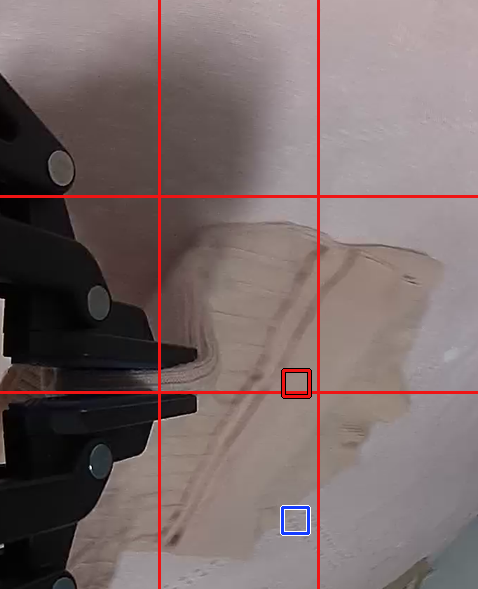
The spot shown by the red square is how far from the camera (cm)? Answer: 36.7
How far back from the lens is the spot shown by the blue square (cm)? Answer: 54.6
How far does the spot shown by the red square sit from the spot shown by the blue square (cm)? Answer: 30.1
